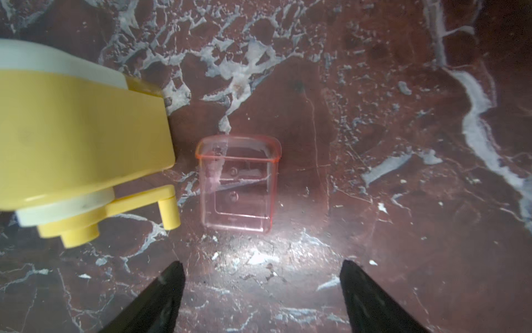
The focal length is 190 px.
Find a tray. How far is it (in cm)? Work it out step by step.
Position in the image: (238, 185)
Endpoints: (199, 178), (276, 186)
Size in pixels = sqrt((276 - 199)^2 + (186 - 178)^2) = 77 px
Actual size: about 6.0 cm
Distance from the camera = focal length * actual size / size in pixels = 190 * 6.0 / 77 = 14.8 cm
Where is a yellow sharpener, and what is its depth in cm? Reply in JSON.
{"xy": [81, 129], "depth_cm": 8.5}
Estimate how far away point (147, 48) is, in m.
0.14
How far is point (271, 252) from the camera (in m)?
0.15
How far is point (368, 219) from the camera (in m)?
0.14
